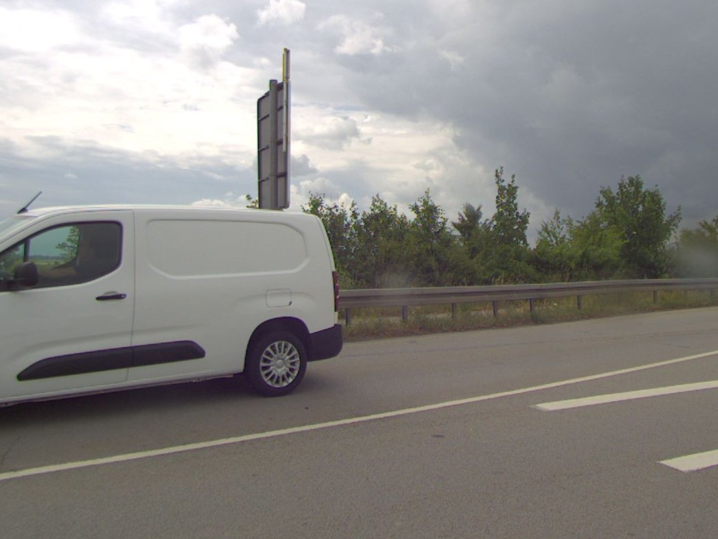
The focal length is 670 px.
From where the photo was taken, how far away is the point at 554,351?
9.80 m

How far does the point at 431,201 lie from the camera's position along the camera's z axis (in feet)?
69.5

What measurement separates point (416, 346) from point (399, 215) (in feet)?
34.4

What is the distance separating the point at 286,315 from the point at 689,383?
15.2 feet

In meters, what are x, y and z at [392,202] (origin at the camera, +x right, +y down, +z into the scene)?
(1.01, -1.97, 20.27)

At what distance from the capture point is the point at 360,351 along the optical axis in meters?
7.23

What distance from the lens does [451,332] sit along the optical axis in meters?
11.6

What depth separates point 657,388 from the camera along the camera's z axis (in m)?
7.21

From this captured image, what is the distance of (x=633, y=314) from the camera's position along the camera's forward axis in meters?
15.3

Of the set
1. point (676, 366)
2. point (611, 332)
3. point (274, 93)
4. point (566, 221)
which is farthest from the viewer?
point (566, 221)

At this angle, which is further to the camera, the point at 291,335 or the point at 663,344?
the point at 663,344

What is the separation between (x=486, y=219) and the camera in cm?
2310

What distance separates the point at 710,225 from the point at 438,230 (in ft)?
65.9

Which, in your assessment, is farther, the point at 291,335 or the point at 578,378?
the point at 578,378

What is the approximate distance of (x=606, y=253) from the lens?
23.9 meters

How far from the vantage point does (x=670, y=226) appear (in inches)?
1116

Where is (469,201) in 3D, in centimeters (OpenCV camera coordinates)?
(375, -222, 2246)

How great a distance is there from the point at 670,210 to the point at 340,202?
633 inches

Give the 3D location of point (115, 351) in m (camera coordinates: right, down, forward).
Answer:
(-2.07, 0.66, 5.84)

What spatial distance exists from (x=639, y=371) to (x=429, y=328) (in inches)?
170

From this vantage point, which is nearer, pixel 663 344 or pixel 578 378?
pixel 578 378

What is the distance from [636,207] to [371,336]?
25.1 m

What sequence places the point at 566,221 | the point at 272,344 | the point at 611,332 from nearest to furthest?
the point at 272,344 < the point at 611,332 < the point at 566,221
